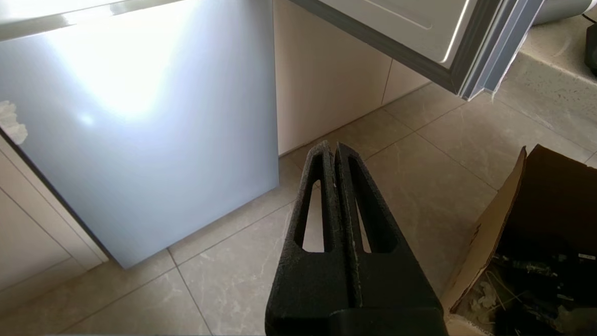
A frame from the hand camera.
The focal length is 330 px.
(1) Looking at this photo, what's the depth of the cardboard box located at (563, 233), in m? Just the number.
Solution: 1.137
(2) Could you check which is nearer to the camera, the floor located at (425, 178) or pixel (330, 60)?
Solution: pixel (330, 60)
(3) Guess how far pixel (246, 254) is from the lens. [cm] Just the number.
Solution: 113.9
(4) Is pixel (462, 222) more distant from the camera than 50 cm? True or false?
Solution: true
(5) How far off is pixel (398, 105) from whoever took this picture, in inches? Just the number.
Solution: 66.4
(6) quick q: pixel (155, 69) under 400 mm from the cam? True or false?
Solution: false
